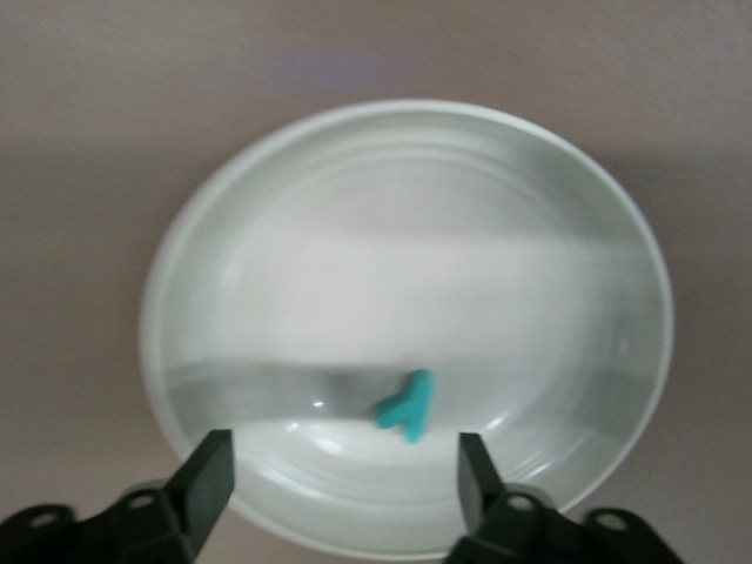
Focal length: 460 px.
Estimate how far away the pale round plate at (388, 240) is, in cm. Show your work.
Physical span ≈ 19.5 cm
Opposite edges: (159, 418), (649, 232)
Span in the image = √((649 − 159)² + (418 − 232)²) = 524 px
Distance = focal length × physical span / span in the image = 460 × 19.5 / 524 = 17.1 cm
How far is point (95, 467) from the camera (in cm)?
22.3
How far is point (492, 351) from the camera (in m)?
0.196
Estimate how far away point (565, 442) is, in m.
0.203
